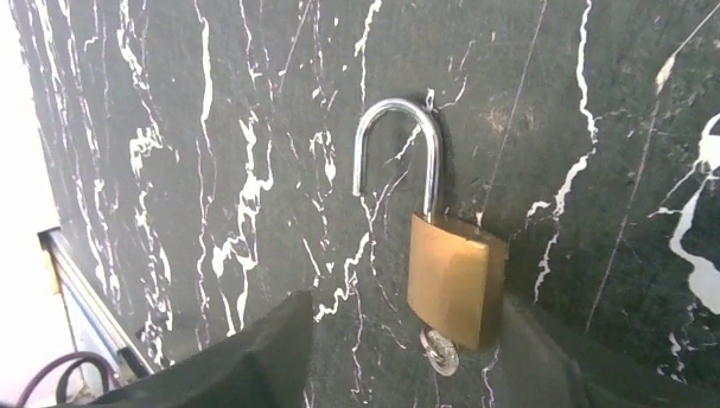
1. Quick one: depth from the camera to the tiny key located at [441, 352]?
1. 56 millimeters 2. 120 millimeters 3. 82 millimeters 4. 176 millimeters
4. 176 millimeters
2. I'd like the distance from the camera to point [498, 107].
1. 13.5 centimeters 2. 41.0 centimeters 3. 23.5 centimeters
1. 13.5 centimeters
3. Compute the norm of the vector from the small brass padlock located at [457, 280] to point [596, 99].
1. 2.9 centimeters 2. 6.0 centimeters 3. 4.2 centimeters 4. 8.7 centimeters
2. 6.0 centimeters
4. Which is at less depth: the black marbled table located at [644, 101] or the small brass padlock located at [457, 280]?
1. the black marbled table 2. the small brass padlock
1. the black marbled table
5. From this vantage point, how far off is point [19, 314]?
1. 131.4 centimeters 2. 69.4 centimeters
2. 69.4 centimeters
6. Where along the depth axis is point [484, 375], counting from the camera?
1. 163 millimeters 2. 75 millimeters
1. 163 millimeters
